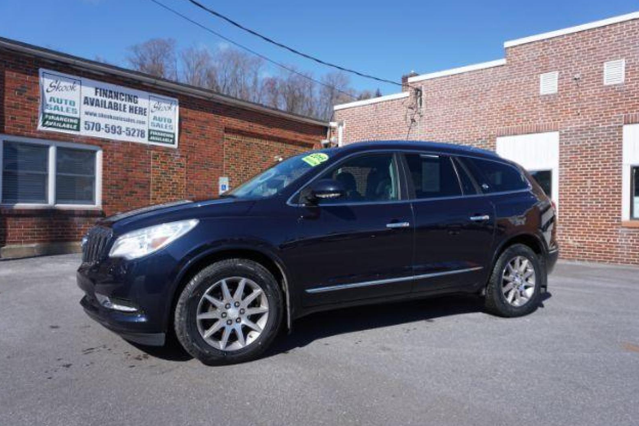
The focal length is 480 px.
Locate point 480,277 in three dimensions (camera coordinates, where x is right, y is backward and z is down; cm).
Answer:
(164, -493, 66)

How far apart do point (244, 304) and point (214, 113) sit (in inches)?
409

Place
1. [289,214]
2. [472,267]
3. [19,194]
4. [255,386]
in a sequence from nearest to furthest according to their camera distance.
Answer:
[255,386]
[289,214]
[472,267]
[19,194]

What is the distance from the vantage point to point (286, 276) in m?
3.83

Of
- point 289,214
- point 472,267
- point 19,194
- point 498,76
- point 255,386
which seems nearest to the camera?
point 255,386

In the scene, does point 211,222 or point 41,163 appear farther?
point 41,163

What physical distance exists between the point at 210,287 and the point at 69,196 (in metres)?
8.48

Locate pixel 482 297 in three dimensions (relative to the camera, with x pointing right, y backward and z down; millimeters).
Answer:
(1740, -5158, 898)

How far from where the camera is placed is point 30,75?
9.77m

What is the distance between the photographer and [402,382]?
3389 millimetres

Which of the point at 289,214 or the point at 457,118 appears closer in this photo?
the point at 289,214

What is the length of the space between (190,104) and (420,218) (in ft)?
31.7

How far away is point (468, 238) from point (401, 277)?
0.89 m

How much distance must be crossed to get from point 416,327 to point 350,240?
1.32 m

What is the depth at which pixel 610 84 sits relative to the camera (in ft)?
35.1

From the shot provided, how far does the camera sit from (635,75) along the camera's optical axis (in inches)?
408

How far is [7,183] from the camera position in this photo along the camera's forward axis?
9.63 m

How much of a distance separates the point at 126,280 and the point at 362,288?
6.23 ft

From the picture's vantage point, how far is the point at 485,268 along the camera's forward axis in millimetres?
4947

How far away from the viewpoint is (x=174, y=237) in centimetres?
351

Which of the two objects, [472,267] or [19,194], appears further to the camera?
[19,194]

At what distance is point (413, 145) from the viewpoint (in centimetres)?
481

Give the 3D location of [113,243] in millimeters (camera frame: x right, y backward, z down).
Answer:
(-1507, -3538, 225)
